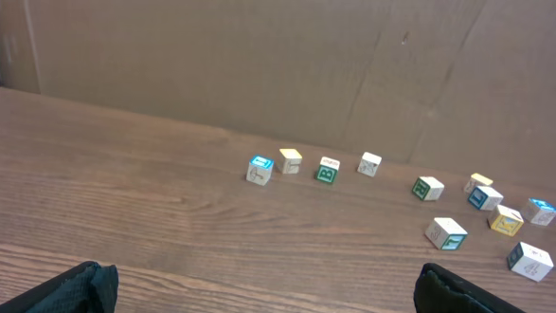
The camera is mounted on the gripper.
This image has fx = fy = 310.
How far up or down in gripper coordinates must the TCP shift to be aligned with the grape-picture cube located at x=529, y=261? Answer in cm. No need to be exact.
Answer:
down by 19 centimeters
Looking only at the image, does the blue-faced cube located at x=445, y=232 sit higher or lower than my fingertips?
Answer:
higher
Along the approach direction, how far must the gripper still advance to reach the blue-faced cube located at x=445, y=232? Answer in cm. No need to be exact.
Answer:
25 centimeters
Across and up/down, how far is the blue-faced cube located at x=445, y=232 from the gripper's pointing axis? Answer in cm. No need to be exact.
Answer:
right by 25 centimeters, then down by 17 centimeters
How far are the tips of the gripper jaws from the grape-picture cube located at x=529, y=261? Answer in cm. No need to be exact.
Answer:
45 centimeters
